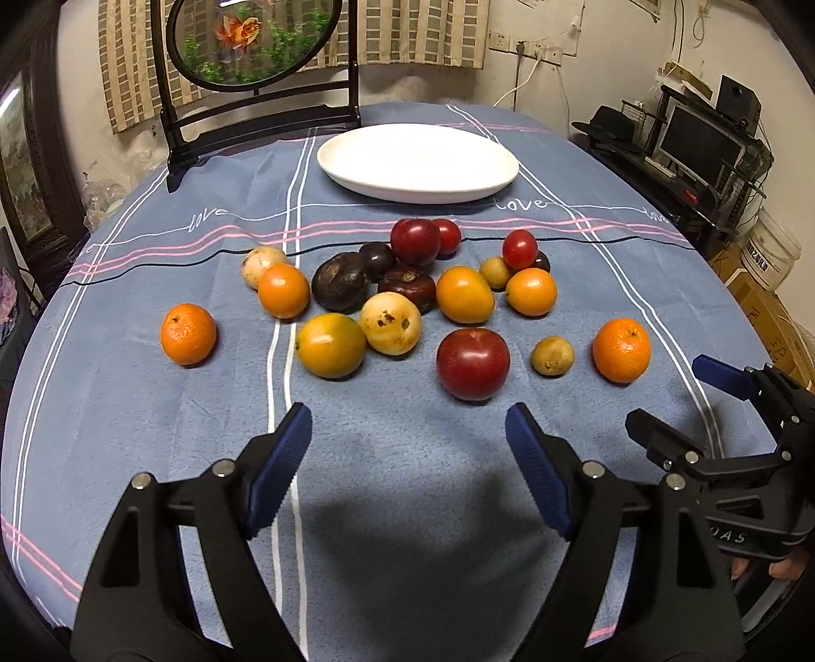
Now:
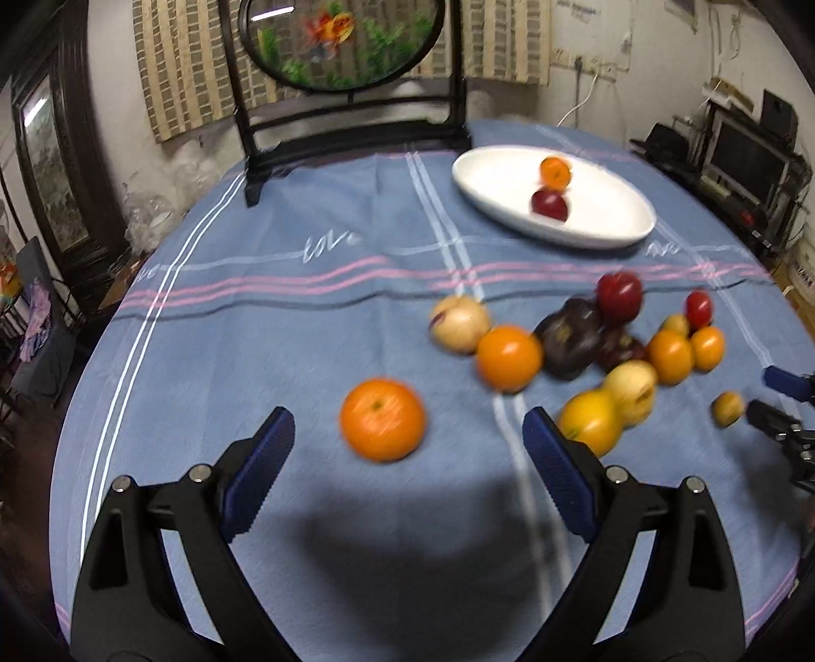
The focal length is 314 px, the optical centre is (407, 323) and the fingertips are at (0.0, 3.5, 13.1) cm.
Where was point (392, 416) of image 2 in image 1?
[184, 327]
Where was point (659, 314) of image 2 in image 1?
[482, 258]
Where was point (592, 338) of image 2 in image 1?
[357, 272]
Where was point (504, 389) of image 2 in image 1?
[280, 316]
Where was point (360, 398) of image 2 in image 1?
[171, 315]
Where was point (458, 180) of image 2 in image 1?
[319, 157]
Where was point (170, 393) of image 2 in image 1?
[86, 334]
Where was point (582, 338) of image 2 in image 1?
[347, 271]
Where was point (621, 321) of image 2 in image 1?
[415, 261]
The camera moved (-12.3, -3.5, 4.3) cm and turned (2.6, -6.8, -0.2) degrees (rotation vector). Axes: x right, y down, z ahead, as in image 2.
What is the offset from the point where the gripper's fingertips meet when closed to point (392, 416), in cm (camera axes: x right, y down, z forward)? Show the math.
Same point in image 1: (184, 327)
Lens distortion: too large to triangulate
Estimated depth ≈ 14.5 cm
Right of the camera ≈ -0.7 cm
Down from the camera ≈ 4.5 cm
From the fingertips = (right, down, depth) − fingertips = (-0.7, 4.5, 14.5) − (0.0, 3.5, 13.1) = (-0.7, 1.0, 1.4) cm
If I closed now, would that point be between the fingertips? maybe
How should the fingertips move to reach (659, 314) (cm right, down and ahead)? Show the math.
Same point in image 1: (482, 258)
Lens distortion: too large to triangulate
Estimated depth ≈ 20.9 cm
Right of the camera ≈ 22.2 cm
Down from the camera ≈ -0.7 cm
From the fingertips = (right, down, depth) − fingertips = (22.2, -0.7, 20.9) − (0.0, 3.5, 13.1) = (22.2, -4.2, 7.8) cm
If I closed now, would that point be between the fingertips? no
